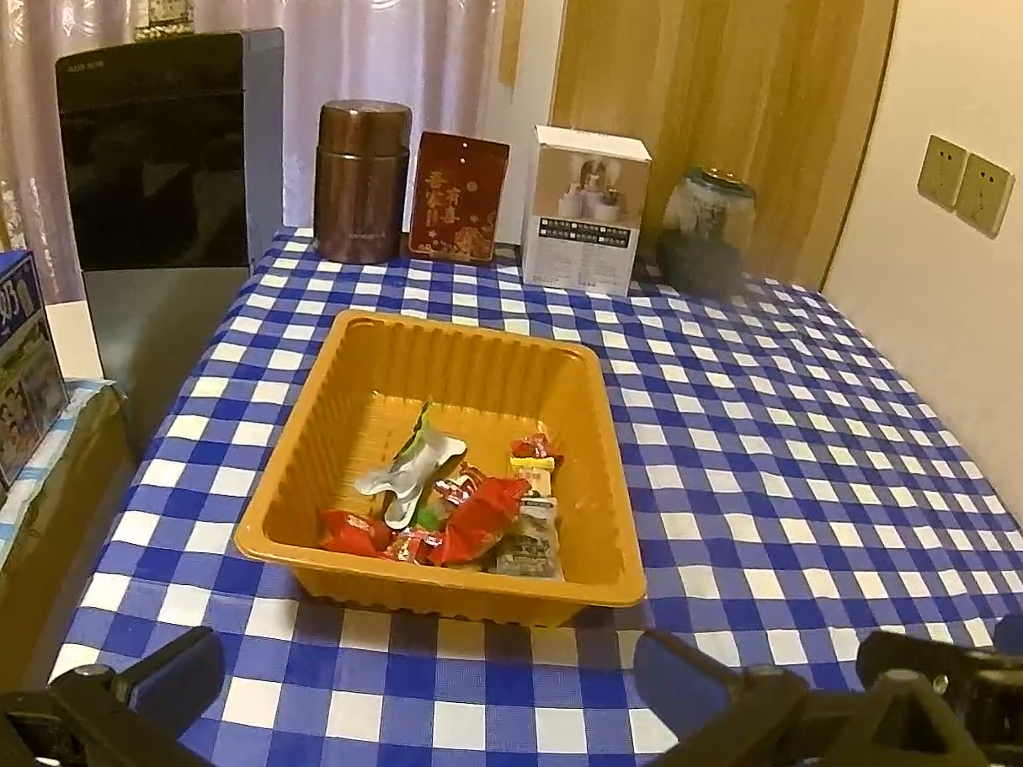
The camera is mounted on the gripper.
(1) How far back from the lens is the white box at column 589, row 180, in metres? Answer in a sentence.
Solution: From the viewpoint of this photo, the white box at column 589, row 180 is 0.650 m away.
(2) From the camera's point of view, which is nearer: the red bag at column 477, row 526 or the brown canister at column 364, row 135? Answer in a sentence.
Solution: When the red bag at column 477, row 526 and the brown canister at column 364, row 135 are compared by distance to the camera, the closer is the red bag.
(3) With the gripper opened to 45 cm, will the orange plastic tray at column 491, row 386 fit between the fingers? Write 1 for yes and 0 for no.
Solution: 1
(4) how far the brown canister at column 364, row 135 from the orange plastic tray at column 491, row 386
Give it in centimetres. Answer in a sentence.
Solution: The brown canister at column 364, row 135 and the orange plastic tray at column 491, row 386 are 36.7 cm apart.
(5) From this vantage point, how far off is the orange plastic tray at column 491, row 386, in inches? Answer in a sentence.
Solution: The distance between the lens and the orange plastic tray at column 491, row 386 is 20.6 in.
